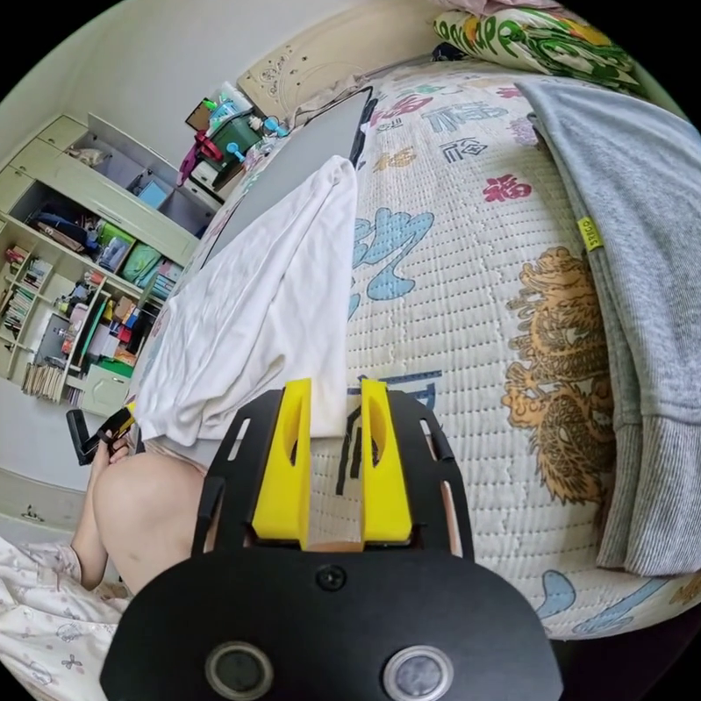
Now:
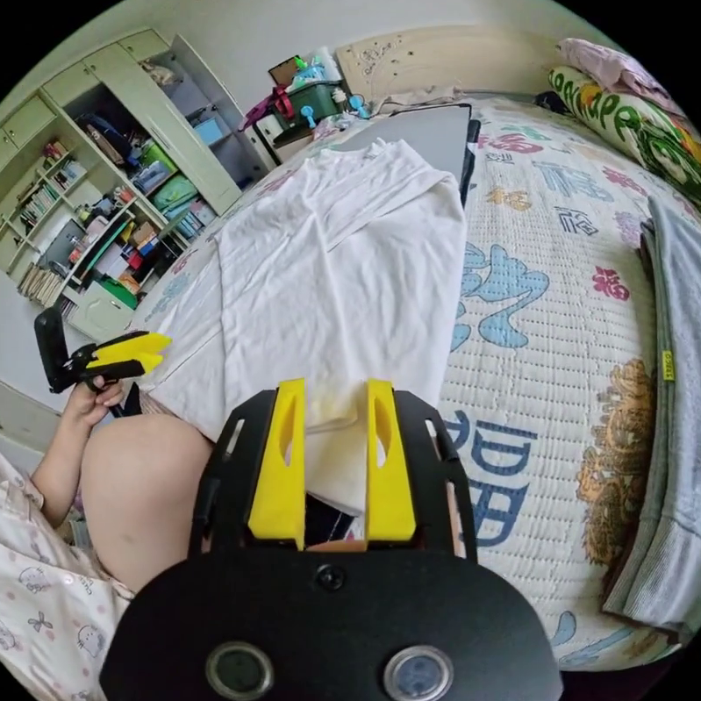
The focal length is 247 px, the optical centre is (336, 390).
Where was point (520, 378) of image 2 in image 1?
[412, 322]
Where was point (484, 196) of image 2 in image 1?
[372, 168]
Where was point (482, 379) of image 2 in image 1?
[375, 338]
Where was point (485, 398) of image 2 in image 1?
[381, 355]
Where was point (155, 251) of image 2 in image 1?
[140, 320]
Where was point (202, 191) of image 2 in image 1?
[165, 252]
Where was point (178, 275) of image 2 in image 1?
[157, 336]
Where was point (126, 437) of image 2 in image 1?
[122, 476]
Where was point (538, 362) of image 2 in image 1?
[428, 299]
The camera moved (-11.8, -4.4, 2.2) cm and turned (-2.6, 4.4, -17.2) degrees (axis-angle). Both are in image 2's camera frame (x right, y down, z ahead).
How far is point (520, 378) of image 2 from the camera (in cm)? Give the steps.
In image 1: (412, 322)
Lens distortion: too large to triangulate
Depth ≈ 21.9 cm
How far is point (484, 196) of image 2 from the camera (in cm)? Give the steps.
In image 1: (372, 168)
Lens distortion: too large to triangulate
Depth ≈ 34.5 cm
